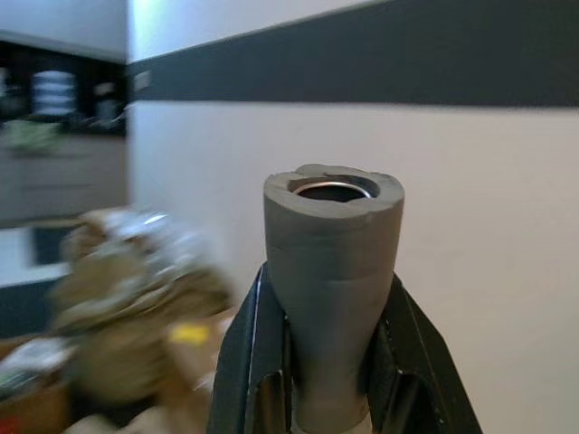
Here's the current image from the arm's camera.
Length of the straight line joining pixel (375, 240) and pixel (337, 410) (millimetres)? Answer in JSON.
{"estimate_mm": 46}

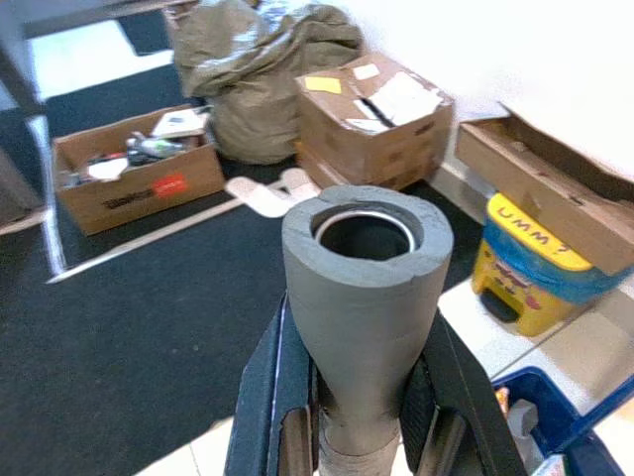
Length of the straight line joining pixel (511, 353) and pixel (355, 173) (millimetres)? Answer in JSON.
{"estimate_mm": 562}

